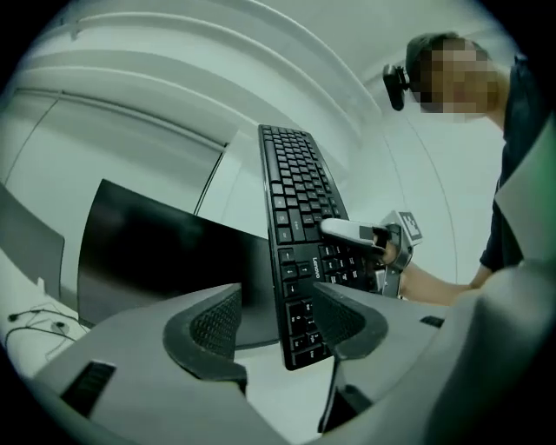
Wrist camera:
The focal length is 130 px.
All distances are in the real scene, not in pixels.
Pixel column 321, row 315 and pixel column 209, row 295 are 0.075 meters apart.
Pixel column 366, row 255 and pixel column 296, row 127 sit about 0.842 meters from each other.
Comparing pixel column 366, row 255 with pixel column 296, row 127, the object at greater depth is pixel column 296, row 127.
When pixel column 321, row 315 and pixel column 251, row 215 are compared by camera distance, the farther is pixel column 251, row 215.
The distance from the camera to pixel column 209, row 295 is 0.063 meters.
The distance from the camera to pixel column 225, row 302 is 0.069 meters.
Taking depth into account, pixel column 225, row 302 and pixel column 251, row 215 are 0.585 meters apart.
